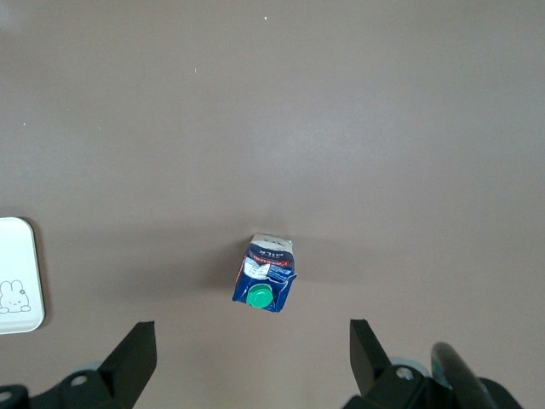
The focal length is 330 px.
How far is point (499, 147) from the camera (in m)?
0.612
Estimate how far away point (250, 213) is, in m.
0.617
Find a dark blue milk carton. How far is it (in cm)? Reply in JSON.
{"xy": [267, 274], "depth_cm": 42.4}
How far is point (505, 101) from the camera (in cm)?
60.3
